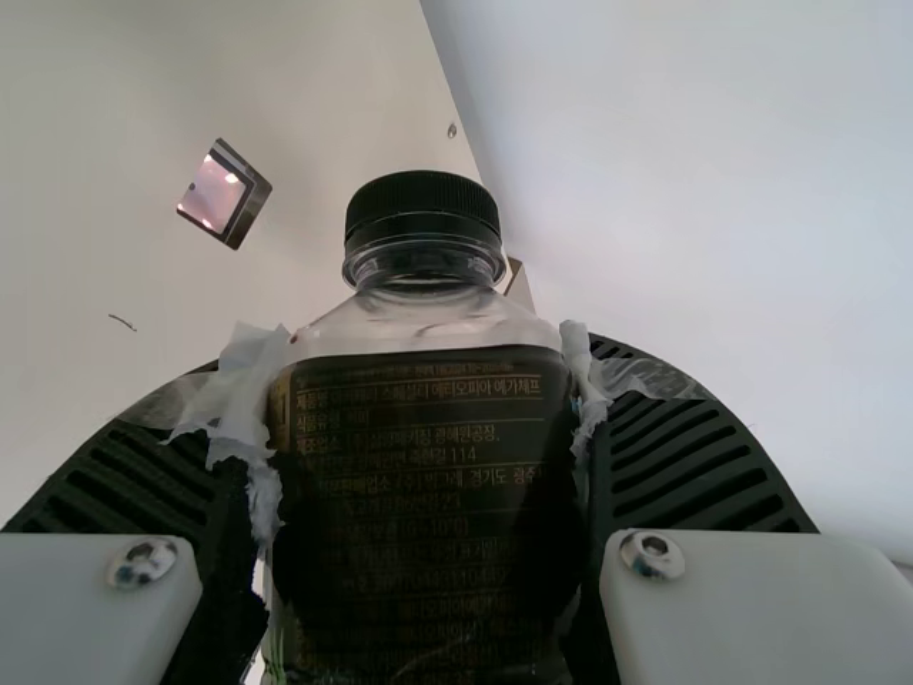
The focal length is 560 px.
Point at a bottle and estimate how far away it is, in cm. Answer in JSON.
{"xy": [430, 550], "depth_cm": 9.2}
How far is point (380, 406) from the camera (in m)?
0.096
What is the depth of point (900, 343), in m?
0.659
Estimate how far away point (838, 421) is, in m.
0.907
